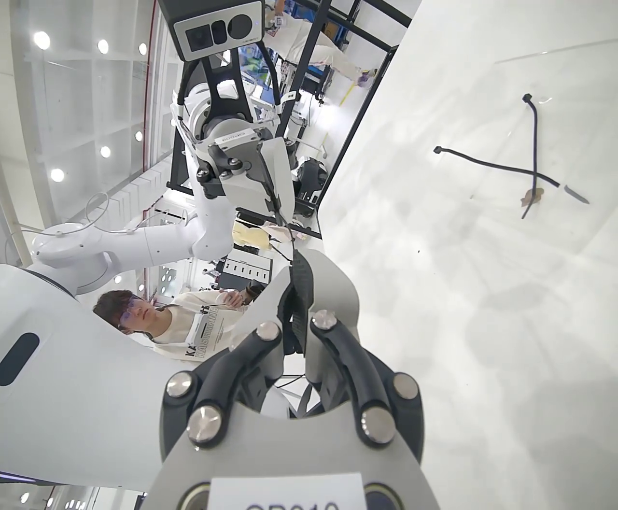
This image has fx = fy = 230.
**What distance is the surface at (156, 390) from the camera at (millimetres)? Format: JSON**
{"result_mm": 369}

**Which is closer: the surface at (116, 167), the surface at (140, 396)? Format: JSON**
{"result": "surface at (140, 396)"}

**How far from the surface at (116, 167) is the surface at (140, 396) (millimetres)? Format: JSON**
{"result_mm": 3776}

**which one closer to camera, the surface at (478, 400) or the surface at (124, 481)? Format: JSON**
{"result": "surface at (478, 400)"}

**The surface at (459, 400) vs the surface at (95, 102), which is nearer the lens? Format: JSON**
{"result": "surface at (459, 400)"}

